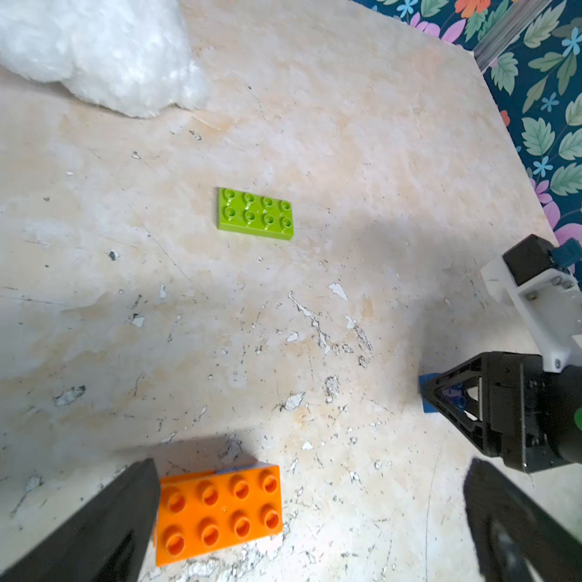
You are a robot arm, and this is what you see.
Would the lime-green brick at (250,215) need a longer hook than the orange brick at (218,508) to pull it in to the camera? yes
After a horizontal mirror of the image, is the white plush found to the right or left of the lime-green brick at (250,215)? right
If x were measured leftward from the right edge, which of the white plush and the image centre would have the higher x, the object or the centre? the object
With y measured upward from the image's bottom edge, which of the orange brick at (218,508) or the white plush comes first when sorting by y descending? the white plush
Moving straight from the camera at a steady speed, which of the orange brick at (218,508) or the lime-green brick at (250,215) would be reached sooner? the orange brick
